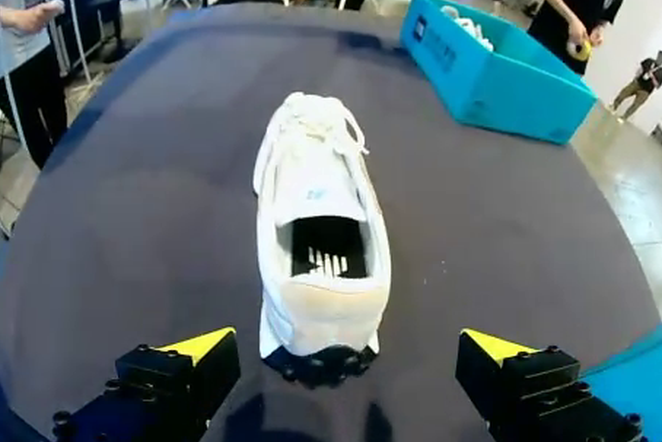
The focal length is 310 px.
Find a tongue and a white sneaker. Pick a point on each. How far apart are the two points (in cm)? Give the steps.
Tongue: at (315, 185), depth ≈ 21.0 cm
White sneaker: at (324, 257), depth ≈ 23.5 cm
Offset in the image plane ≈ 5.2 cm
Depth offset = 23.5 - 21.0 = 2.5 cm
Total distance = sqrt(offset in the image plane^2 + depth offset^2) = sqrt(5.2^2 + 2.5^2) = 5.8 cm
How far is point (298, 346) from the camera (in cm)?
16.2
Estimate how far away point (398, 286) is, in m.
0.28
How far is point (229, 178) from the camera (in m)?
0.32
